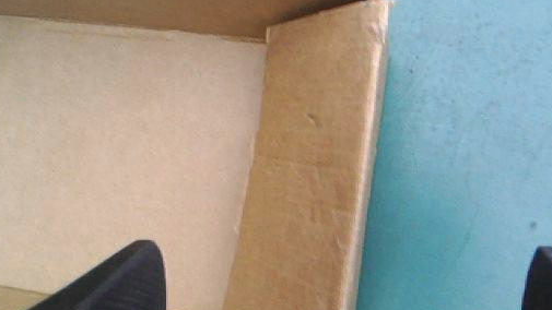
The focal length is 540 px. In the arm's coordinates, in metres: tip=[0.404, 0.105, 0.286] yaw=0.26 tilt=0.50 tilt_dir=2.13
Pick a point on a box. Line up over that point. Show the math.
Box: pixel (186, 105)
Spot straight below the gripper: (392, 233)
Gap right in the image ≈ -0.131 m
Gap up in the image ≈ 0.077 m
Image right, in the arm's axes = (cos(yaw), sin(yaw)) = (cos(0.26), sin(0.26)) = (0.966, 0.257)
Image up, in the arm's axes = (-sin(yaw), cos(yaw)) = (-0.257, 0.966)
Move = gap right × image right + gap up × image up = -0.131 × (0.966, 0.257) + 0.077 × (-0.257, 0.966) = (-0.146, 0.041) m
Target = tip + move = (0.404, 0.105) + (-0.146, 0.041) = (0.258, 0.146) m
Length of the move = √((-0.146)² + 0.041²) = 0.152 m
Already lined up (within 0.02 m)? 0.152 ≥ 0.02, so no
